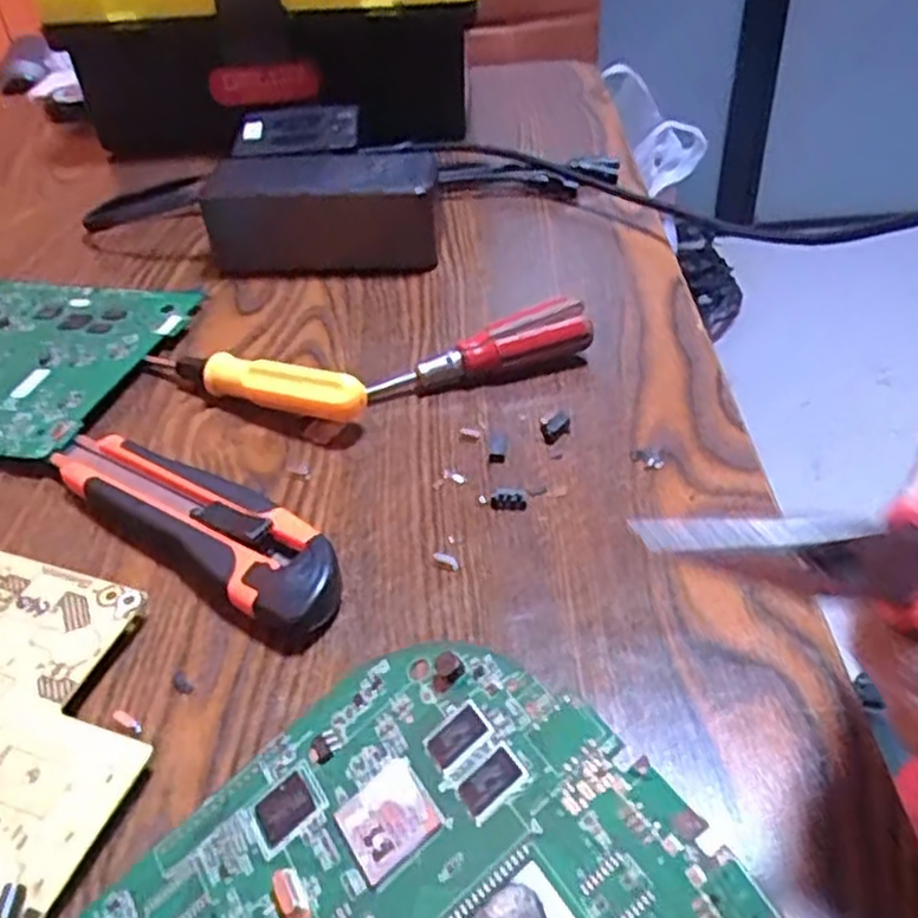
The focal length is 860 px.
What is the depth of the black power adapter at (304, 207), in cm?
50.9
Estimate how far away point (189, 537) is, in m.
0.32
